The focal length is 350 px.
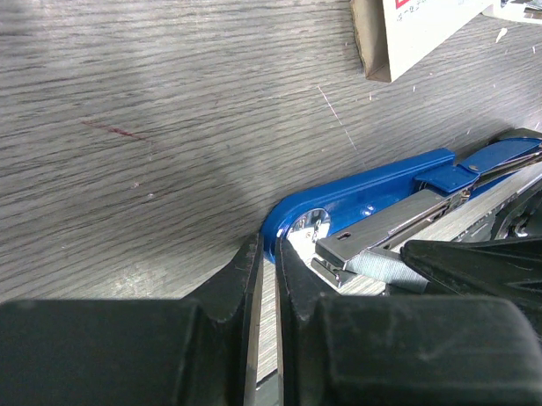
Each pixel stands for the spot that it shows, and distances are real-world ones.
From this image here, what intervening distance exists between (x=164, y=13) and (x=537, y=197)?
1.693 feet

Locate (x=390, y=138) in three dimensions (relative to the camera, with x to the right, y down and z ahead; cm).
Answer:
(6.3, -3.4, 18.1)

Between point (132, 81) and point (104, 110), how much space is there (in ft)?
0.035

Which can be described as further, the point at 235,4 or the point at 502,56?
the point at 502,56

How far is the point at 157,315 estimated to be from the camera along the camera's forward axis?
3.4cm

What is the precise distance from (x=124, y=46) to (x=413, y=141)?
16.3 cm

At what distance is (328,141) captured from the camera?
15.1cm

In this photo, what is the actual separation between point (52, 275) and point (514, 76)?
0.300m

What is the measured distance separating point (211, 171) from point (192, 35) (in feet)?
0.143

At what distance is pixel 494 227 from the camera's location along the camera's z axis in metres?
0.417

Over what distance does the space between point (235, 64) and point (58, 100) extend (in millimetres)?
50

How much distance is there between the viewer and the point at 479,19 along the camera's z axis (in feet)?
0.592

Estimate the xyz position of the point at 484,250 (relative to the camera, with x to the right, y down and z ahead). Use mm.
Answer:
(86, 19, 138)

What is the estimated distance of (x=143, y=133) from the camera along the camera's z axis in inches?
3.89

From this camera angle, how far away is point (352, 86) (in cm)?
14.4

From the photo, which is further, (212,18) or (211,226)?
(211,226)

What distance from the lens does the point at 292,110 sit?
13.0 centimetres

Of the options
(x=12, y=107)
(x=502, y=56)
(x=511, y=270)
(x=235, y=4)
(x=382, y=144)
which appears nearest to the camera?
(x=12, y=107)

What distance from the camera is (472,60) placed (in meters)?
0.196

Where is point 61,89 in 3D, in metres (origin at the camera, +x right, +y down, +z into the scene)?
(-0.050, -0.027, 0.081)

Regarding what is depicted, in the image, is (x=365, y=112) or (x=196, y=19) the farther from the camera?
(x=365, y=112)

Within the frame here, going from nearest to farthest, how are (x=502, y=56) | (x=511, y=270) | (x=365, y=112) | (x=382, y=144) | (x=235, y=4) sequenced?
1. (x=235, y=4)
2. (x=511, y=270)
3. (x=365, y=112)
4. (x=382, y=144)
5. (x=502, y=56)

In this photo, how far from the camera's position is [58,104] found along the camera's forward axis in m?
0.083
